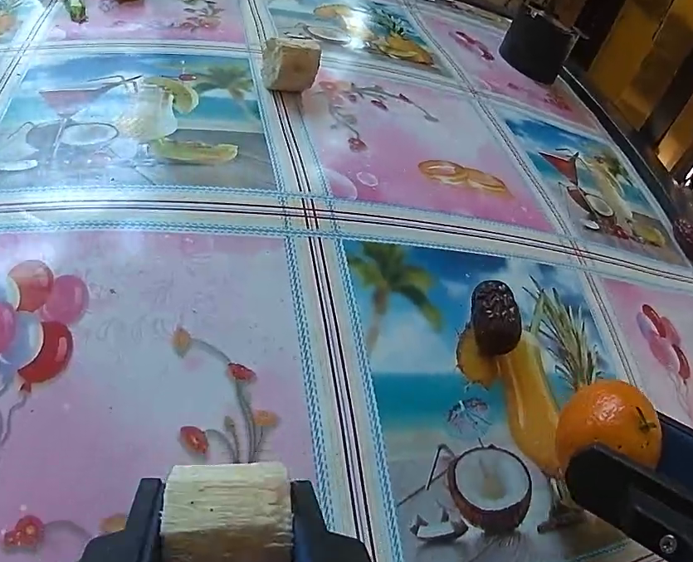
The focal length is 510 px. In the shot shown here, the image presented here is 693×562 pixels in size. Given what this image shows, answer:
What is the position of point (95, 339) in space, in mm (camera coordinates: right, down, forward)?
(-73, 16, 136)

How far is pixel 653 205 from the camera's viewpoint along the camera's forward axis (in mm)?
336

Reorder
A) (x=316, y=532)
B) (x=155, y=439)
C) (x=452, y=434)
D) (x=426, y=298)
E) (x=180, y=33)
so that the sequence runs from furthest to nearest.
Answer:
(x=180, y=33) > (x=426, y=298) > (x=452, y=434) > (x=155, y=439) > (x=316, y=532)

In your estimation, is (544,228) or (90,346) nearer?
(90,346)

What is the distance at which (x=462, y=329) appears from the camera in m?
0.185

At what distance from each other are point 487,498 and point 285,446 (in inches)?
2.63

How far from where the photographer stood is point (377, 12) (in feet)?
1.270

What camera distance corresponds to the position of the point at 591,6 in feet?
3.593

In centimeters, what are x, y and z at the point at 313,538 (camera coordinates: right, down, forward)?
(-0.5, 4.9, 8.9)

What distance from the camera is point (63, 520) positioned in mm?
102

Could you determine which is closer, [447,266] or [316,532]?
[316,532]

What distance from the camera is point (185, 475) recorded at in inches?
3.89

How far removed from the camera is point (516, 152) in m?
0.294

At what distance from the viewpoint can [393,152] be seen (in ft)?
0.803

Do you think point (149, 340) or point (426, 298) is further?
point (426, 298)

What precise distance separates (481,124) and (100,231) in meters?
0.234

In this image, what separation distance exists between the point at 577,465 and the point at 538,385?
0.059 m

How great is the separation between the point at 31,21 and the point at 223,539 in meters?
0.329

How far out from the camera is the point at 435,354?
6.85 inches

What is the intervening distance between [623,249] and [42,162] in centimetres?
30.0

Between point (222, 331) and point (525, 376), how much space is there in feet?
0.367

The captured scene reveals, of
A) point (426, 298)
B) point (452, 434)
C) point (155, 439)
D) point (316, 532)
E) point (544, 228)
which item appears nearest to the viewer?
point (316, 532)

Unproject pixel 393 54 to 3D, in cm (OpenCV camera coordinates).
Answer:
(3.9, -15.7, 33.1)
